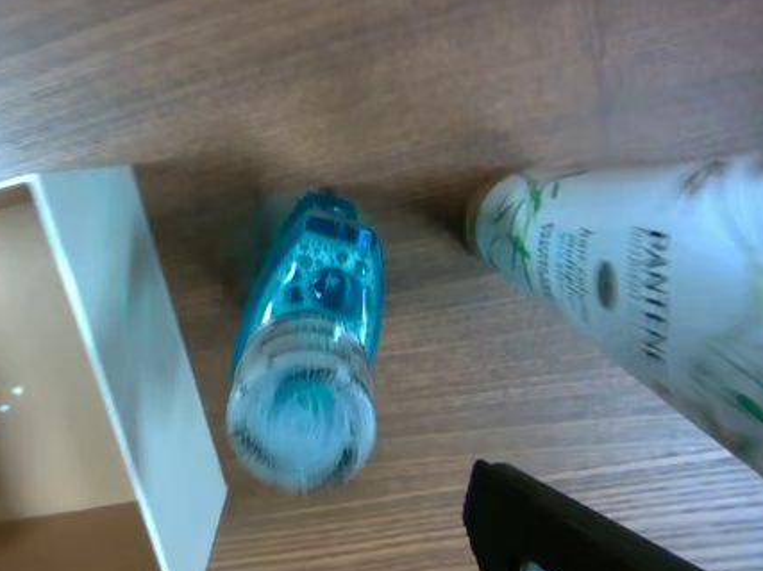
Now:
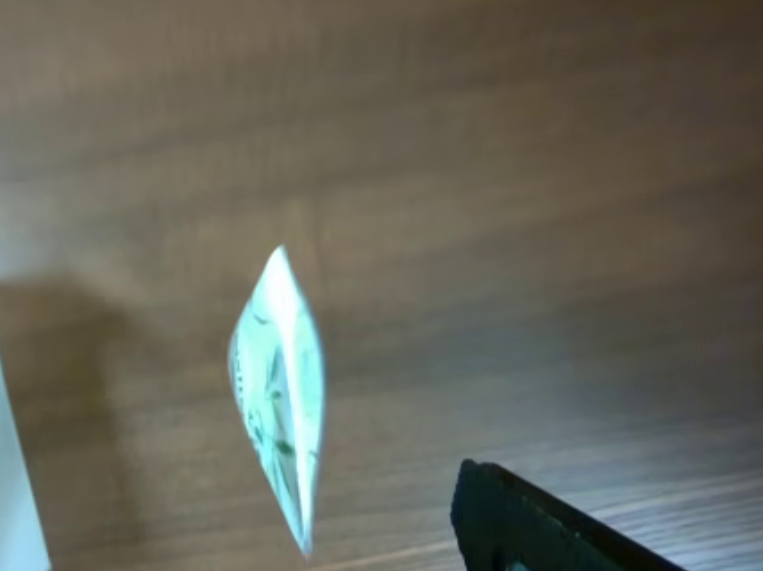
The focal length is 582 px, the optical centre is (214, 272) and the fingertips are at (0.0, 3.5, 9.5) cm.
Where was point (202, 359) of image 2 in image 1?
[422, 230]
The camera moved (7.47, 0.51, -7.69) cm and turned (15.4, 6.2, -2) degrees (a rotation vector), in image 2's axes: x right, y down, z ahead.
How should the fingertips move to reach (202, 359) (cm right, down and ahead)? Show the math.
In image 1: (422, 230)
Lens distortion: small
Corrected for the turn = (422, 230) rotated by (-15.4, -6.2, 2) degrees = (355, 393)
Shift in x = 355 - 202 = 153 px
Pixels from centre = 355 - 214 = 141 px
Depth = (focal length × move right - pixels from centre × move ahead) / shift = (582 × 7.47 - 141 × (-7.69)) / 153 = (4347.54 - (-1084.29)) / 153 = 5431.83 / 153 = 35.5 cm
Right of the camera = (x - centre x) × depth / focal length = (202 - 214) × 35.5 / 582 = -0.7 cm
Down from the camera = (y - centre y) × depth / focal length = (359 - 272) × 35.5 / 582 = 5.3 cm
From the fingertips = (right, down, depth) - fingertips = (-0.7, 5.3, 35.5) - (0.0, 3.5, 9.5) = (-0.7, 1.8, 26.0) cm
Would the fingertips close on that exact spot? no
